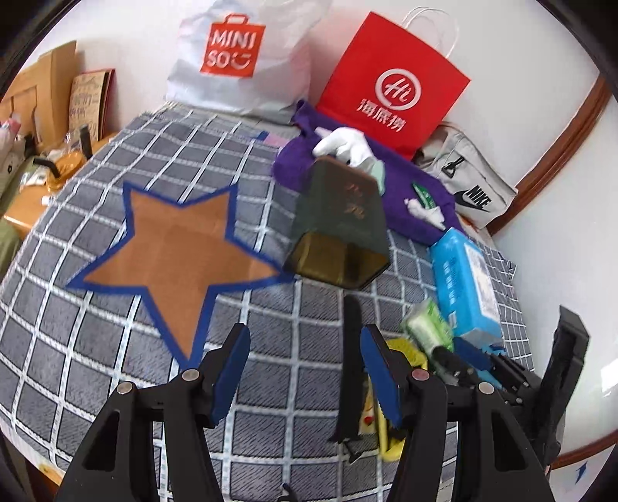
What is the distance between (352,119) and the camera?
380 mm

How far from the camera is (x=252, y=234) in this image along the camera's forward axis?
0.714ft

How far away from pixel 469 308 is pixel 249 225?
10.25 inches

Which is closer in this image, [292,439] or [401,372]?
[401,372]

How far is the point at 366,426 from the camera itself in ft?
0.53

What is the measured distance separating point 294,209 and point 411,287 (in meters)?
0.17

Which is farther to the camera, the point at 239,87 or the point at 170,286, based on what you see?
the point at 239,87

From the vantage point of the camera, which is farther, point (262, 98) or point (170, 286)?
point (262, 98)

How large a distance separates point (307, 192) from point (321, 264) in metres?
0.07

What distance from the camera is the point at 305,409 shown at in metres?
0.15

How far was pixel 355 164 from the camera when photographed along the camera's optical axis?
0.892ft

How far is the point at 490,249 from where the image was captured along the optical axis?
0.50 metres

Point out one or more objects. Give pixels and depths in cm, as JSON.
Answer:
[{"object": "black strap", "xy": [352, 340], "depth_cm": 20.1}, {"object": "white cotton wad", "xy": [421, 211], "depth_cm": 35.2}, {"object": "red paper bag", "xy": [390, 89], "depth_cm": 31.4}, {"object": "purple towel", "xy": [409, 192], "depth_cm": 40.8}, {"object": "white glove", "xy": [347, 145], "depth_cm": 28.2}]

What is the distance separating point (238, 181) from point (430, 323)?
0.25 m

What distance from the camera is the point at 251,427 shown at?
0.13 meters

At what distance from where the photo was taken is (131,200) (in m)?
0.18

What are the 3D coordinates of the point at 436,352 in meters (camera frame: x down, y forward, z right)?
(0.081, 0.193, 0.126)

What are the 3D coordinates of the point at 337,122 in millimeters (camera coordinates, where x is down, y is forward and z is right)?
(-271, 380, 60)
